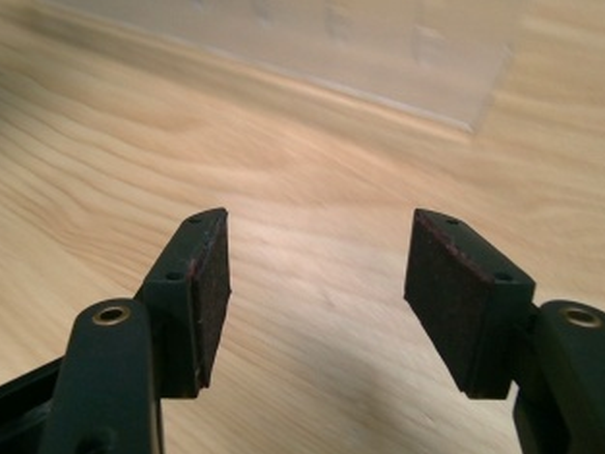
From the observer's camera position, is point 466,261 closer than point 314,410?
Yes

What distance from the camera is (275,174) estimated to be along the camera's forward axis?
0.18 metres

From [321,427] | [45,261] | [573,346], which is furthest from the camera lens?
[45,261]

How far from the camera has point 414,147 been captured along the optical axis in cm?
18.7

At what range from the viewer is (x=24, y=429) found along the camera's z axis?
60 millimetres

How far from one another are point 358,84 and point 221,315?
0.15 m

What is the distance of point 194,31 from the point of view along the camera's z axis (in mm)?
230

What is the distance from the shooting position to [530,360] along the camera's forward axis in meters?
0.07

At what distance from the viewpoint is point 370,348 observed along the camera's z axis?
0.14m

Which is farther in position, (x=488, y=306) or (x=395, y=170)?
(x=395, y=170)

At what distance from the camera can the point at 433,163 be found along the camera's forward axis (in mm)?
182

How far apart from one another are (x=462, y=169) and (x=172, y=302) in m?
0.14

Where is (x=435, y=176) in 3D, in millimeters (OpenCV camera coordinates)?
(56, -21, 178)

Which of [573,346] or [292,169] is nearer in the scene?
[573,346]

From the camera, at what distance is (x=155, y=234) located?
0.556 feet

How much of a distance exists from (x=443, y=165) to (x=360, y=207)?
4.2 centimetres

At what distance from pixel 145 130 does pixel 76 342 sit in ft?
0.52

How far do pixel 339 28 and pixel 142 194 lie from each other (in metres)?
0.12

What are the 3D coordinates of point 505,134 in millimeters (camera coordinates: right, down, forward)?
(89, -41, 189)

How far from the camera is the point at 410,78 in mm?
192

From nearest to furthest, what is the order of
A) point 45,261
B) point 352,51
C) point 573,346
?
1. point 573,346
2. point 45,261
3. point 352,51

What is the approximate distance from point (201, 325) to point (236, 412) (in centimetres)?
6.9

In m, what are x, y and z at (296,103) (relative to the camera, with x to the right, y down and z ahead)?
(-0.003, -0.060, 0.205)
